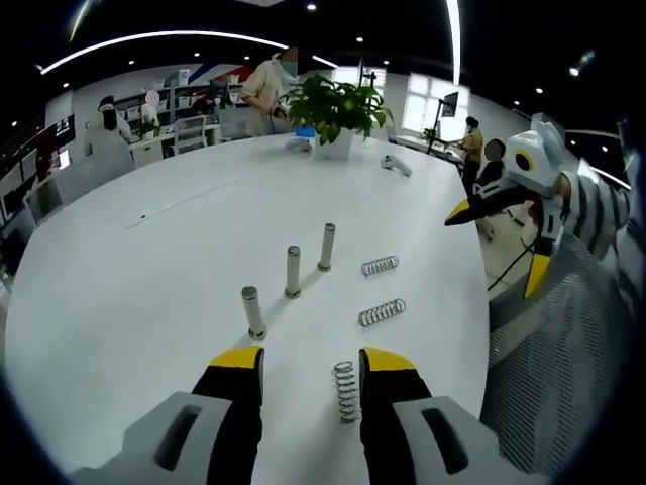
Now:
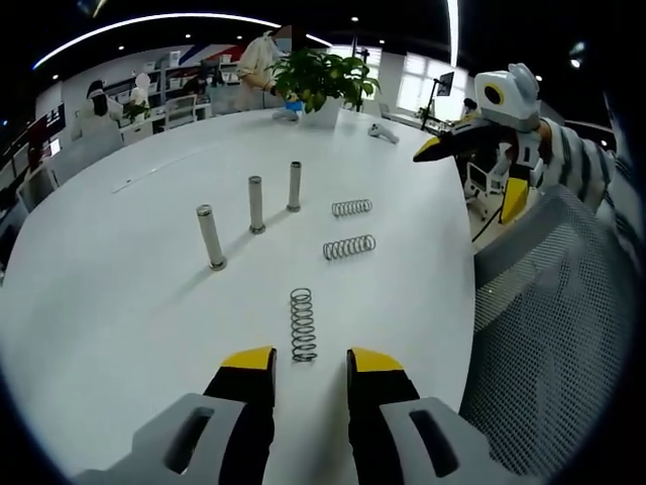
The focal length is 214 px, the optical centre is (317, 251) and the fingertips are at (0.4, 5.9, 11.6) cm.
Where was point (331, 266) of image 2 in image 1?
[366, 331]
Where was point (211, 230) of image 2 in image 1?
[255, 309]
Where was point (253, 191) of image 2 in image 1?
[292, 262]
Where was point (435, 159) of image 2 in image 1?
[464, 222]
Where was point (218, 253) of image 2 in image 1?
[259, 323]
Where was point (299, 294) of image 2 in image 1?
[340, 365]
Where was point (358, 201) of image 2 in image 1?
[386, 258]
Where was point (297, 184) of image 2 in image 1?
[329, 246]
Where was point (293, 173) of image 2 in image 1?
[326, 235]
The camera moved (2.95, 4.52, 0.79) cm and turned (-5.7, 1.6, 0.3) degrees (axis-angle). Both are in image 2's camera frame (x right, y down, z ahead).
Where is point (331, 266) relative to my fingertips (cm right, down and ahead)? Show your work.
Same point in image 1: (366, 331)
Lens distortion: too large to triangulate
Estimated depth ≈ 19.0 cm
Right of the camera = (x − centre x) × depth ÷ focal length = (331 − 317) × 19.0 ÷ 214 = 1.2 cm
Down from the camera = (y − centre y) × depth ÷ focal length = (266 − 251) × 19.0 ÷ 214 = 1.3 cm
Offset = (right, down, depth) − fingertips = (1.2, 1.3, 19.0) − (0.4, 5.9, 11.6) = (0.8, -4.6, 7.4) cm
If I closed now, would that point be between the fingertips? no
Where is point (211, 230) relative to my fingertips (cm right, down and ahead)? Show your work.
Same point in image 1: (255, 309)
Lens distortion: too large to triangulate
Estimated depth ≈ 14.7 cm
Right of the camera ≈ -8.0 cm
Down from the camera ≈ -1.6 cm
Offset = (right, down, depth) − fingertips = (-8.0, -1.6, 14.7) − (0.4, 5.9, 11.6) = (-8.4, -7.5, 3.1) cm
If I closed now, would that point be between the fingertips? no
